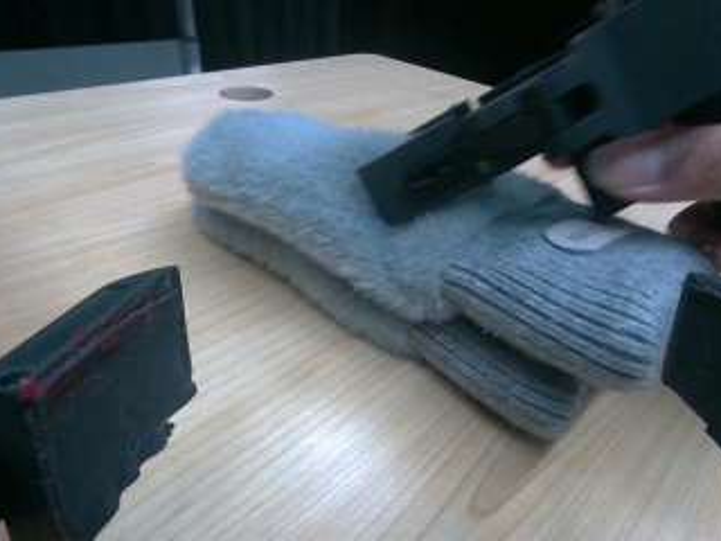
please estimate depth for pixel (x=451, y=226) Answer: Roughly 17.0 centimeters from the viewpoint.
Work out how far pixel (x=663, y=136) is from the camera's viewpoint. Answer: About 13.6 centimeters.
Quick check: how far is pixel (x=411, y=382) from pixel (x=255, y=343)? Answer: About 6.2 centimeters.
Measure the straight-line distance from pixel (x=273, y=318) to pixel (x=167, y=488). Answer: My estimate is 7.9 centimeters.
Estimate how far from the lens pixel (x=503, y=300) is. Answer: Depth: 15.1 centimeters.
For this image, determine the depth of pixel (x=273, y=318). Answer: Approximately 20.6 centimeters.
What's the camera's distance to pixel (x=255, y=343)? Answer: It's about 19.3 centimeters away.
